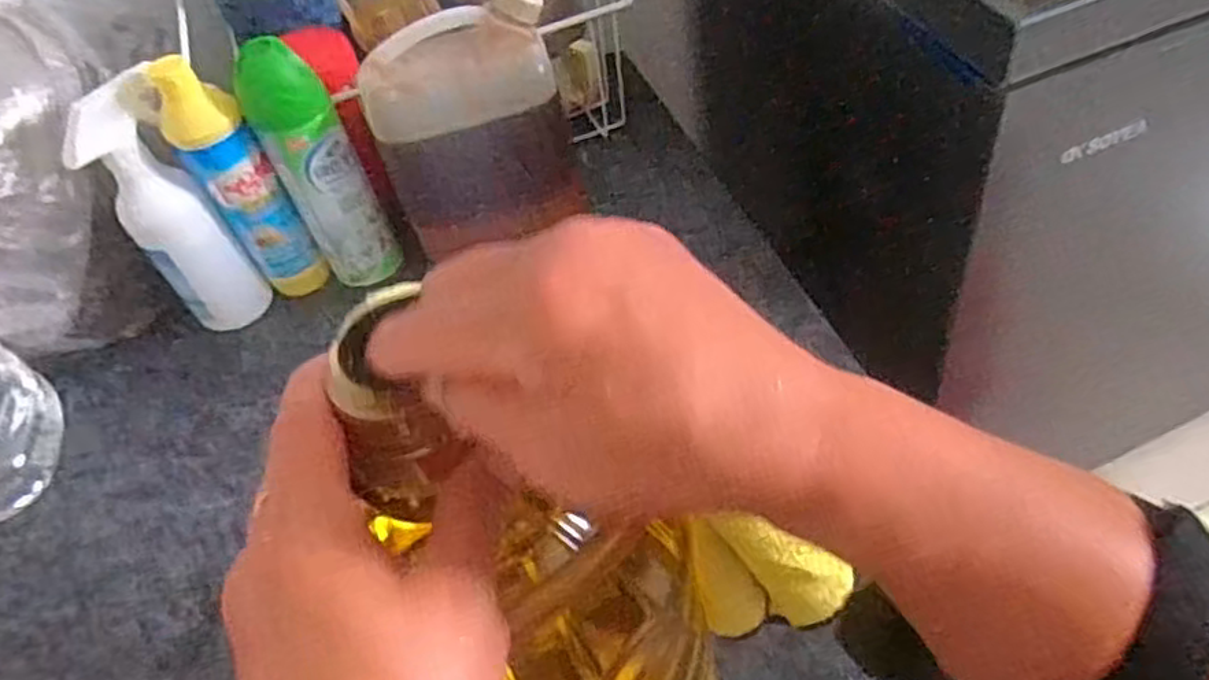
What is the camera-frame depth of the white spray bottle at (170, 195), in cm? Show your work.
Edges: (93, 90), (227, 332)
Actual span across the view ≈ 22.8 cm
Apparent span = √((227 - 93)² + (332 - 90)²) = 277 px
Focal length ≈ 840 px
Distance = focal length × actual span / apparent span = 840 × 22.8 / 277 = 69.1 cm
